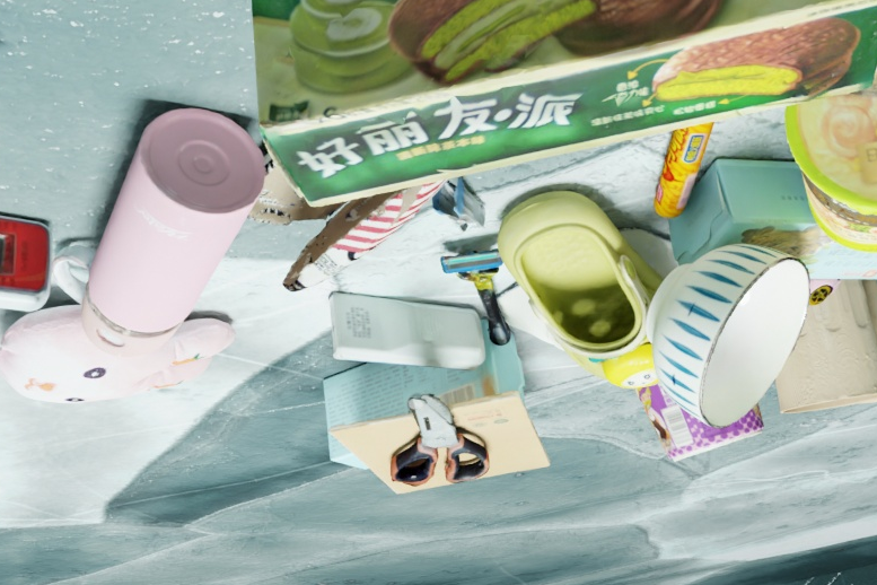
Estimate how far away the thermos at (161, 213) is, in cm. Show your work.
Edge pixels: (219, 113), (125, 348)
Actual size across the view ≈ 14.6 cm
Size in pixels = √((219 - 125)² + (348 - 113)²) = 253 px
Focal length ≈ 1040 px
Depth = focal length × actual size / size in pixels = 1040 × 14.6 / 253 = 60.0 cm
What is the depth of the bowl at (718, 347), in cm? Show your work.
Edge pixels: (728, 244), (728, 425)
Actual size across the view ≈ 11.4 cm
Size in pixels = 425 - 244 = 181 px
Depth = focal length × actual size / size in pixels = 1040 × 11.4 / 181 = 65.5 cm
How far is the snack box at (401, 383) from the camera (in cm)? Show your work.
Edge pixels: (327, 435), (521, 363)
Actual size across the view ≈ 17.3 cm
Size in pixels = √((521 - 327)² + (435 - 363)²) = 207 px
Depth = focal length × actual size / size in pixels = 1040 × 17.3 / 207 = 86.9 cm
